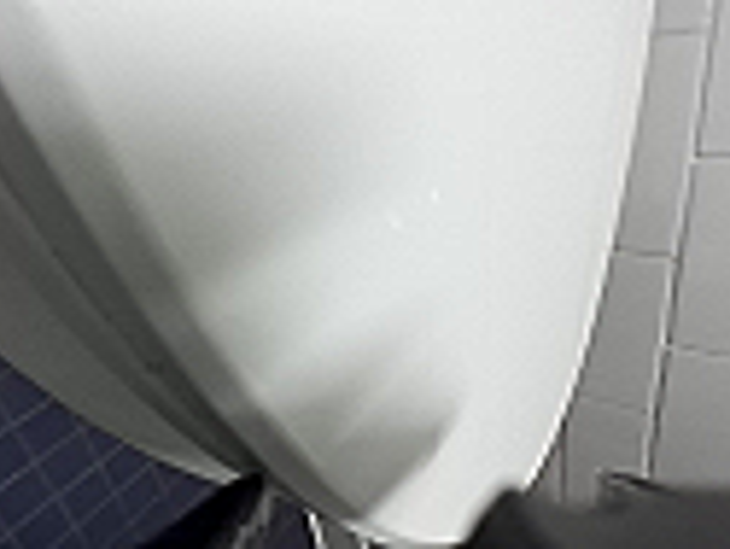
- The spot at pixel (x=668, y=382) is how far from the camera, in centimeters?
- 45.6 cm
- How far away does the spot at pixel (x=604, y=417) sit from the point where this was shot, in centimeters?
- 50.9 cm
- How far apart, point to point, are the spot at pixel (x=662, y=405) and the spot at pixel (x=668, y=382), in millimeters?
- 26 mm
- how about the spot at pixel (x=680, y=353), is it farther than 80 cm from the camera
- Nope
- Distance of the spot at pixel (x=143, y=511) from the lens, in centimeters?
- 63.6 cm
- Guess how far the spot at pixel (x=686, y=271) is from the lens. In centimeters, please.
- 40.9 cm
